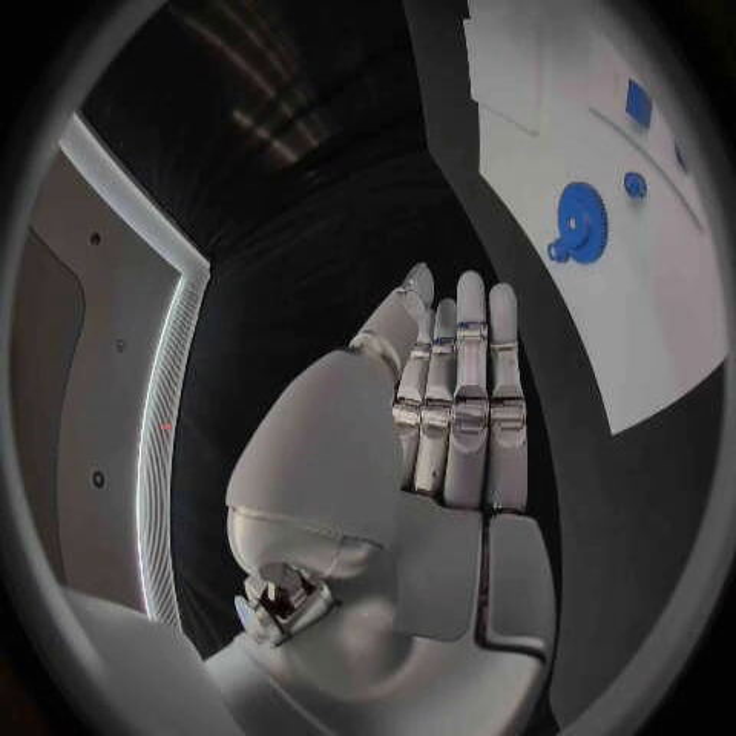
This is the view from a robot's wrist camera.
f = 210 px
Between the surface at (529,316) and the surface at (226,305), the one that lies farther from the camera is the surface at (226,305).
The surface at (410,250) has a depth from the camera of 851mm.
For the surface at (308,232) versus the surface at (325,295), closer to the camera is the surface at (325,295).
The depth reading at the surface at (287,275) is 1031mm.
